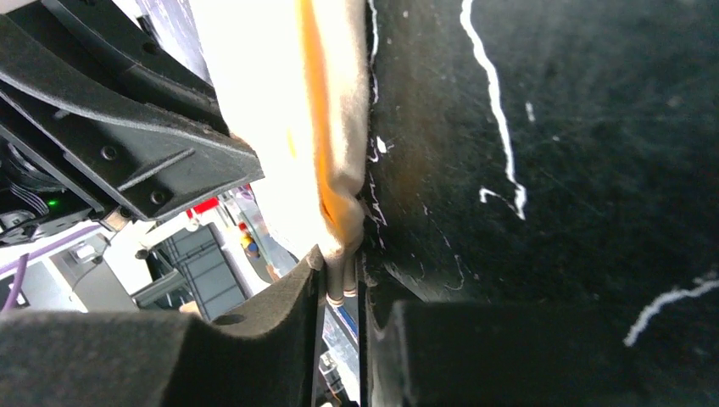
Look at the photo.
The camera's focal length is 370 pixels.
How far forward of the tool tip is the cloth at (283, 46), along the tool axis in mm? Roughly is fine. Say it as you would aloud.
=> Five millimetres.
Which way is the cloth at (283, 46) from the fingertips, left or right, and how far in mm? Roughly is fine. Say it as you would aloud.
=> Left eleven millimetres.
